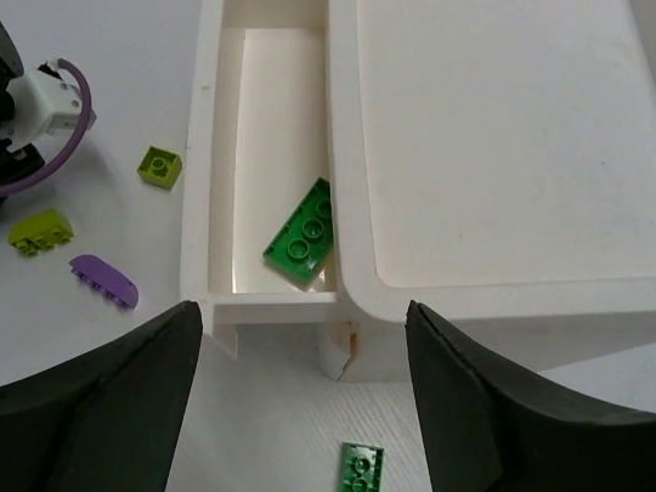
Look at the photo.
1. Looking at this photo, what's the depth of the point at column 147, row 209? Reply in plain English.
483 millimetres.
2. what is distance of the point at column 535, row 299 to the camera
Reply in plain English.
It's roughly 196 millimetres from the lens.
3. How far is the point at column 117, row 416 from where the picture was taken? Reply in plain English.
The point at column 117, row 416 sits about 89 millimetres away.
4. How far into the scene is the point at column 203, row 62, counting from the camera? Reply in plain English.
Roughly 273 millimetres.
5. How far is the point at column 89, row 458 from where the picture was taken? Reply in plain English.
Roughly 78 millimetres from the viewpoint.
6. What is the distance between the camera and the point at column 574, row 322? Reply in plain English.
Depth: 206 millimetres.
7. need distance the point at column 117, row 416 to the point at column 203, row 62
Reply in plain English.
Around 232 millimetres.
